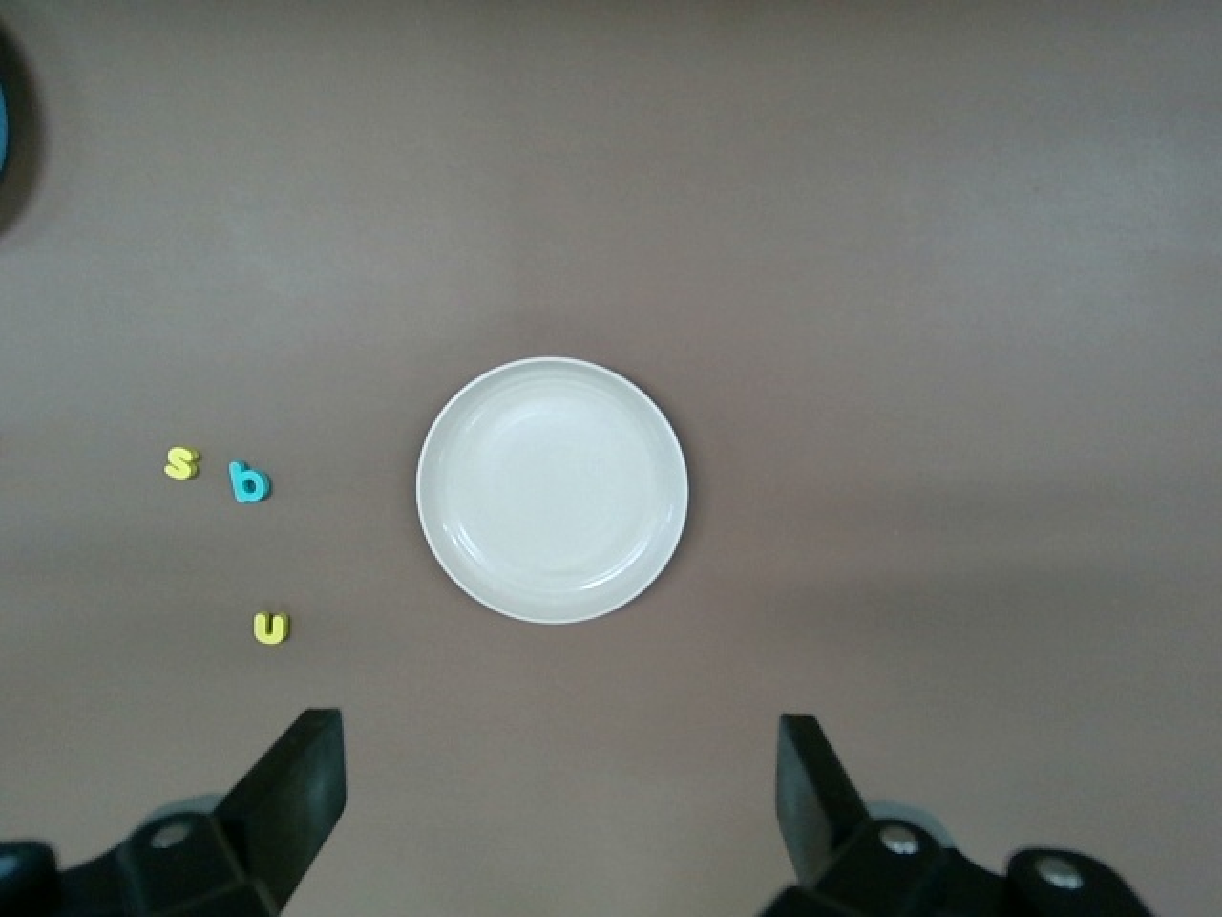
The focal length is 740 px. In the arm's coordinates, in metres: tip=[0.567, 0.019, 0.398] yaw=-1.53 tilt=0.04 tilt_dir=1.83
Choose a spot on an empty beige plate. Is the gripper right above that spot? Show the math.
Empty beige plate: at (552, 490)
Spot straight below the gripper: (617, 475)
Error right in the image ~ -0.048 m
Error up in the image ~ -0.011 m
Image right, in the arm's axes = (cos(yaw), sin(yaw)) = (cos(-1.53), sin(-1.53)) = (0.041, -0.999)
Image up, in the arm's axes = (-sin(yaw), cos(yaw)) = (0.999, 0.041)
Move = error right * image right + error up * image up = -0.048 * (0.041, -0.999) + (-0.011) * (0.999, 0.041) = (-0.013, 0.048) m
New position = tip + move = (0.567, 0.019) + (-0.013, 0.048) = (0.554, 0.067) m
Distance to move = sqrt((-0.013)**2 + 0.048**2) = 0.050 m
Lined up (within 0.02 m)? 0.050 >= 0.02, so no
